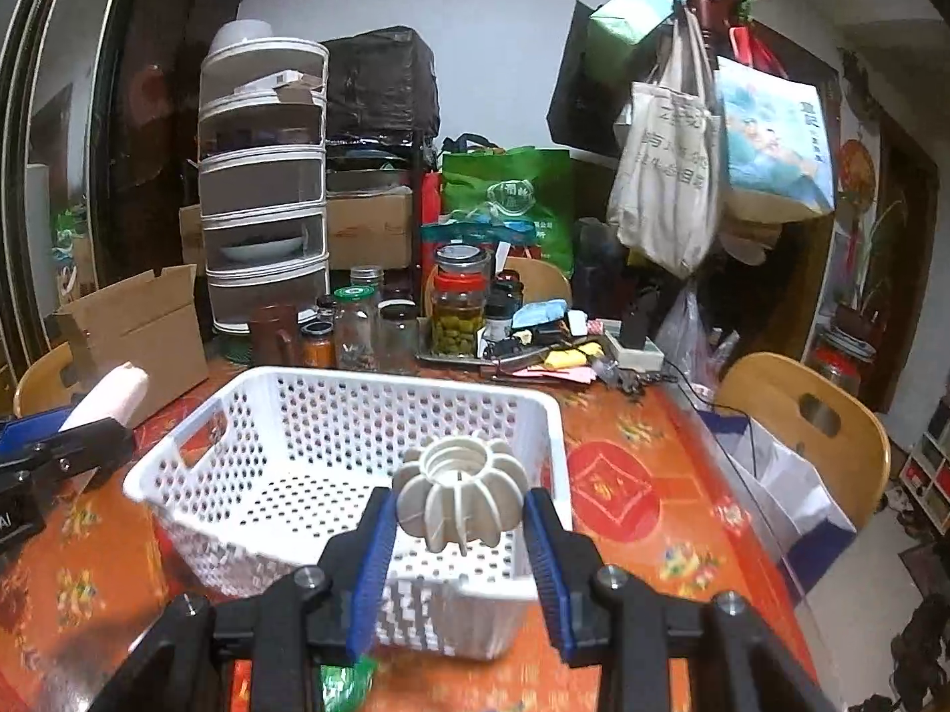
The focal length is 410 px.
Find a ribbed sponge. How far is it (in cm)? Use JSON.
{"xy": [460, 494], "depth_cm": 11.4}
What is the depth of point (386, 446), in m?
0.399
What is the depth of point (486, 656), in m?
0.243
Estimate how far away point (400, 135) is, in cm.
91.1
